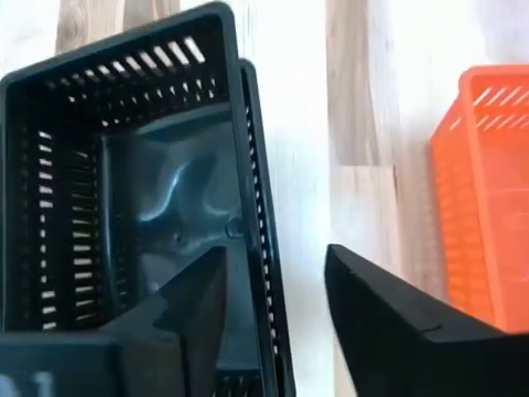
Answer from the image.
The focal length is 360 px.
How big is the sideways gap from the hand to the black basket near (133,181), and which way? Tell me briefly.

For the black basket near (133,181): 71mm left.

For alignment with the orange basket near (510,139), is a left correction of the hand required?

No.

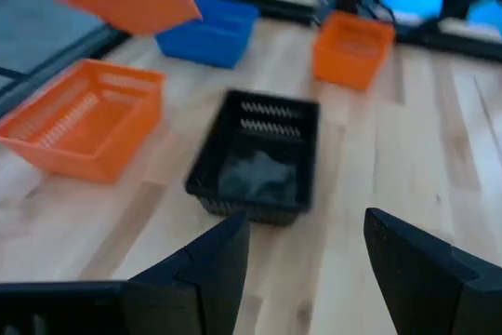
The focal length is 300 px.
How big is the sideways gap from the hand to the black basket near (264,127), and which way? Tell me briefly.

For the black basket near (264,127): 29mm left.

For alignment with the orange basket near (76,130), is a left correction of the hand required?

Yes.

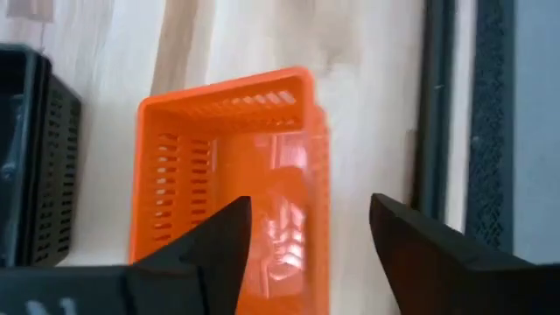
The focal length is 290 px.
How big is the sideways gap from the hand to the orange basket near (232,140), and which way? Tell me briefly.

For the orange basket near (232,140): 48mm left.

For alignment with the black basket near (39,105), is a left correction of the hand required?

Yes.

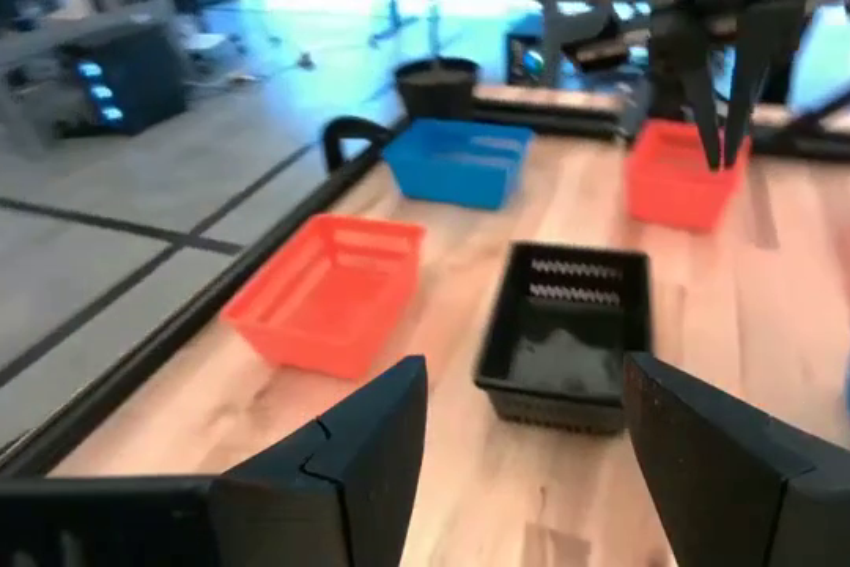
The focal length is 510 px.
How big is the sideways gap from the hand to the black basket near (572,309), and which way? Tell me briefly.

For the black basket near (572,309): 71mm right.

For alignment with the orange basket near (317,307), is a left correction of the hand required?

Yes.

